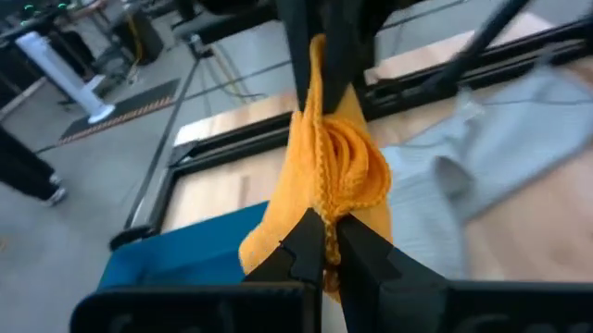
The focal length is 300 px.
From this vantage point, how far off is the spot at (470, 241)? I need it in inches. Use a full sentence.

The spot at (470, 241) appears at a camera distance of 12.6 inches.

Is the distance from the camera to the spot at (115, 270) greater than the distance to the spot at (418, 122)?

No

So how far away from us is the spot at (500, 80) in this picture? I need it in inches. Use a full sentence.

From where the picture was taken, the spot at (500, 80) is about 18.3 inches away.

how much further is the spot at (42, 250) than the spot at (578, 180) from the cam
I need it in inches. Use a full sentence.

Depth-wise, the spot at (42, 250) exceeds the spot at (578, 180) by 68.0 inches.

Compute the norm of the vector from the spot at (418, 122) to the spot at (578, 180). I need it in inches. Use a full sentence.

The actual distance between the spot at (418, 122) and the spot at (578, 180) is close to 8.0 inches.

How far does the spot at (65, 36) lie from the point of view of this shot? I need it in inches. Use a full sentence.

In this image, the depth of the spot at (65, 36) is roughly 139.2 inches.

